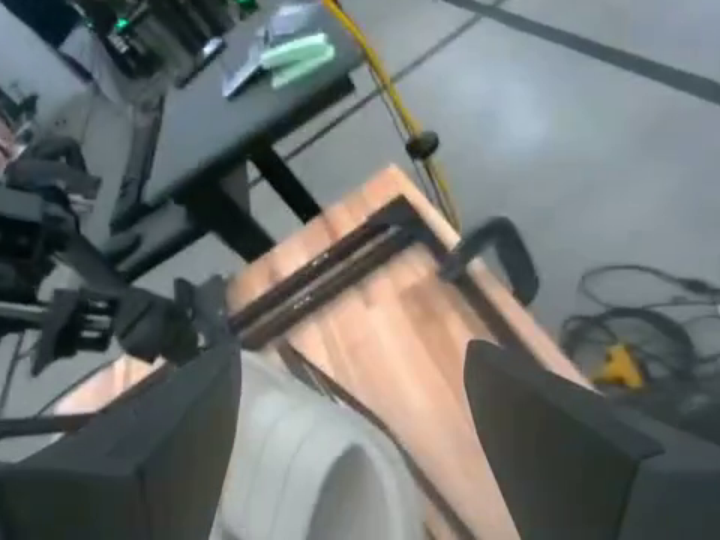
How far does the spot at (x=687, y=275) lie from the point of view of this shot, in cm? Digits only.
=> 130.5
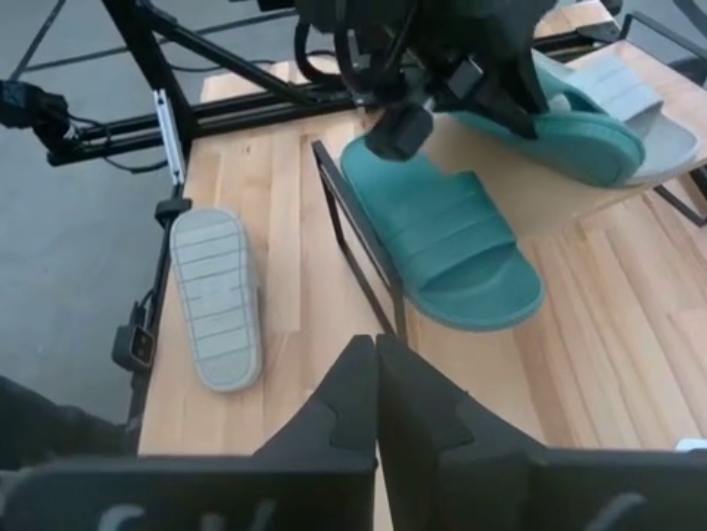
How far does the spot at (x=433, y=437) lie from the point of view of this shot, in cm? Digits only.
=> 6.5
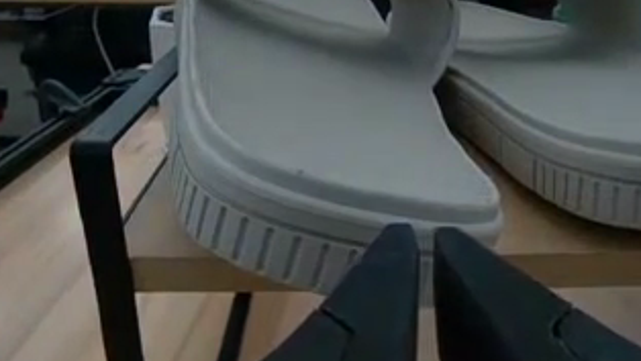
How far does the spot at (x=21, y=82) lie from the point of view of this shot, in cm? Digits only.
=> 328.5
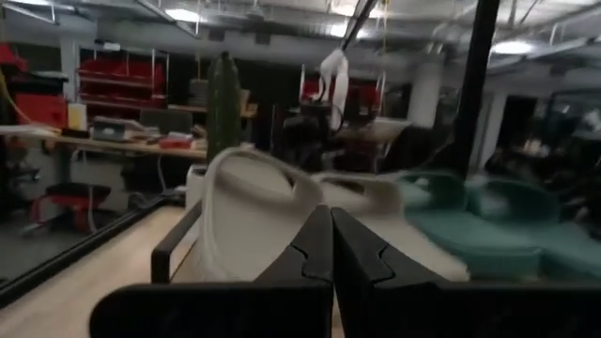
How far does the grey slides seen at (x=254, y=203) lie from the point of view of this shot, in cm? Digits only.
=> 28.9
